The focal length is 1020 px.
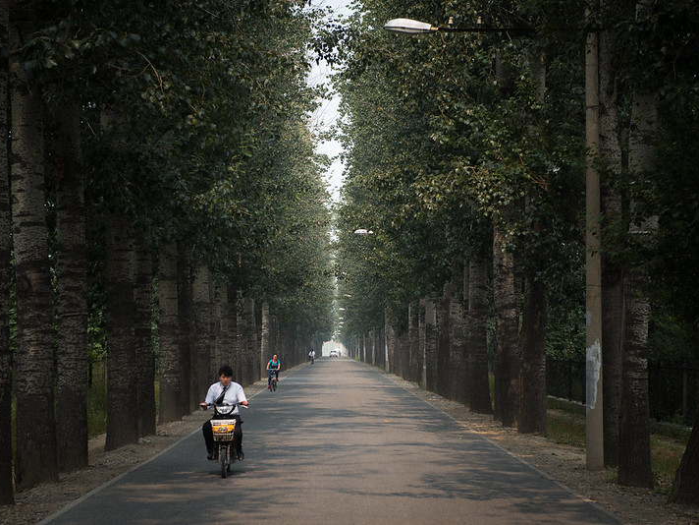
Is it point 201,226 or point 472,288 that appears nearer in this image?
point 201,226

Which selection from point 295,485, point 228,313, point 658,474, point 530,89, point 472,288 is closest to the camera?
point 295,485

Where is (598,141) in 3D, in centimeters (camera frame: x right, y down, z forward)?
(404, -197, 1658)

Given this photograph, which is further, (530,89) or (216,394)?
(530,89)

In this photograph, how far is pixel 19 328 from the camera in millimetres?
14593

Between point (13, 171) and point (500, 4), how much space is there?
1238 centimetres

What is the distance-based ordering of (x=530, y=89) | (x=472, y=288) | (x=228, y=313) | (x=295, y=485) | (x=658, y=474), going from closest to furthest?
(x=295, y=485), (x=658, y=474), (x=530, y=89), (x=472, y=288), (x=228, y=313)

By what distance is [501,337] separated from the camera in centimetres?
2636

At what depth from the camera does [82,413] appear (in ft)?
54.5

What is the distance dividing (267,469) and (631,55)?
27.5ft

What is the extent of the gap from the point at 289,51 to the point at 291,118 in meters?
3.04

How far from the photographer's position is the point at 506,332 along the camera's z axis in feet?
86.1

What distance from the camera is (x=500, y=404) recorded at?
27107 mm

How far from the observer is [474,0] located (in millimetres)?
21650

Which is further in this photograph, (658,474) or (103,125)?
(103,125)

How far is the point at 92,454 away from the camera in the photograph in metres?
19.9

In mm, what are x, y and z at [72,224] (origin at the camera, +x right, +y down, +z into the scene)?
(-4467, -609, 16407)

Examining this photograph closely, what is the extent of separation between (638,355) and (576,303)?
18.8 meters

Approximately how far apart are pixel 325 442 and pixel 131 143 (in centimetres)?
718

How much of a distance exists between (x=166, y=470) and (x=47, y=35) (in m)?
7.20

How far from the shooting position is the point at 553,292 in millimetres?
25767

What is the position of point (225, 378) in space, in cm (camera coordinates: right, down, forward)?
(-201, 187, 1652)

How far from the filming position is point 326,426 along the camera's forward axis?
25592 millimetres
